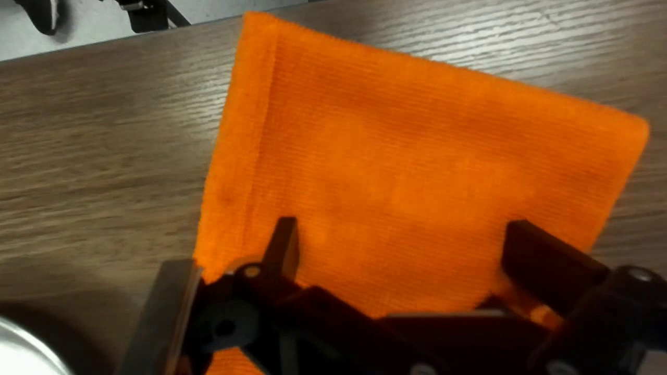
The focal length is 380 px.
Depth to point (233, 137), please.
about 6.3 inches
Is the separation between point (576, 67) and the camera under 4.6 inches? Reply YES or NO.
NO
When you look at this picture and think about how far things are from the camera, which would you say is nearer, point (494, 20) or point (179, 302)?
point (179, 302)
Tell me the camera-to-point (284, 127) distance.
about 6.3 inches
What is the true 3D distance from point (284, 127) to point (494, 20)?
about 4.2 inches
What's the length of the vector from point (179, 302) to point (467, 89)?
about 5.0 inches
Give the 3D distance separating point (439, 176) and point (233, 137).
about 3.5 inches
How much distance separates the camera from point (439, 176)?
about 6.3 inches
